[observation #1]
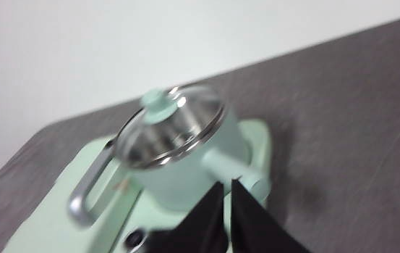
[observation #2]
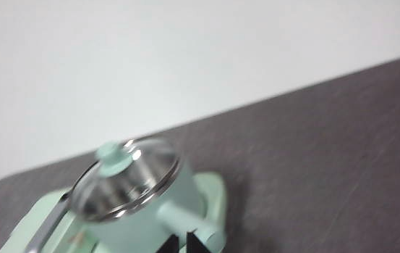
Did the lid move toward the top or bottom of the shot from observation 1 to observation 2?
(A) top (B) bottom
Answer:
(B) bottom
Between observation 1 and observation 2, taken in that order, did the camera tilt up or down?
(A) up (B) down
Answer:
(A) up
